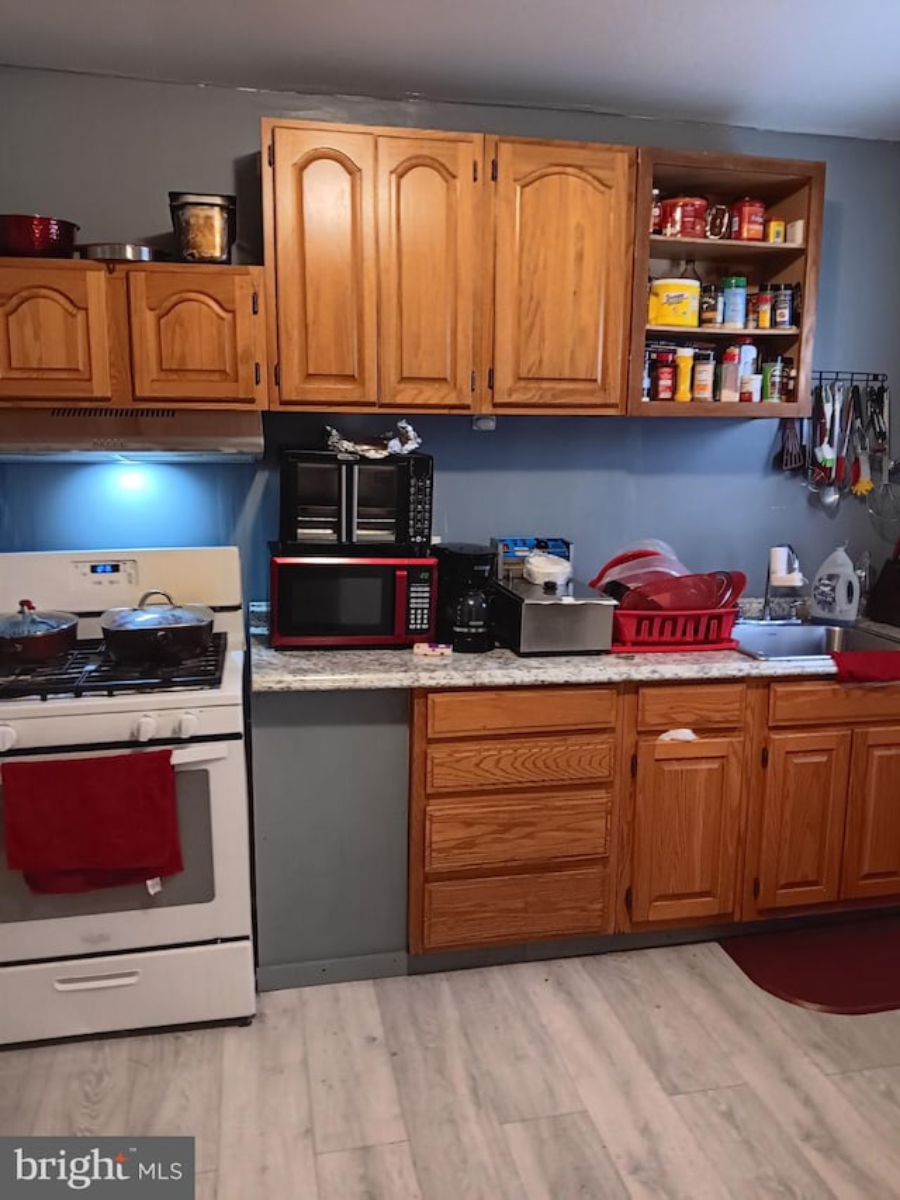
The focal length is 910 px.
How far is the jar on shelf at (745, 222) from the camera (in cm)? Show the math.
Opposite edges: (747, 198), (747, 241)
Real span ≈ 13.0 cm
Apparent span = 241 − 198 = 43 px
Distance = focal length × real span ÷ apparent span = 910 × 13.0 ÷ 43 = 275.1 cm
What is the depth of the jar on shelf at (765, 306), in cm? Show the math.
Opposite edges: (765, 288), (763, 330)
Real span ≈ 12.8 cm
Apparent span = √((765 − 763)² + (330 − 288)²) = 42 px
Distance = focal length × real span ÷ apparent span = 910 × 12.8 ÷ 42 = 277.3 cm
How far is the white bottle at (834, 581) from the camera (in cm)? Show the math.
Opposite edges: (841, 547), (833, 623)
Real span ≈ 25.5 cm
Apparent span = √((841 − 833)² + (623 − 547)²) = 76 px
Distance = focal length × real span ÷ apparent span = 910 × 25.5 ÷ 76 = 305.3 cm
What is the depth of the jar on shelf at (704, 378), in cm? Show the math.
Opposite edges: (705, 350), (702, 401)
Real span ≈ 15.5 cm
Apparent span = √((705 − 702)² + (401 − 350)²) = 51 px
Distance = focal length × real span ÷ apparent span = 910 × 15.5 ÷ 51 = 276.6 cm
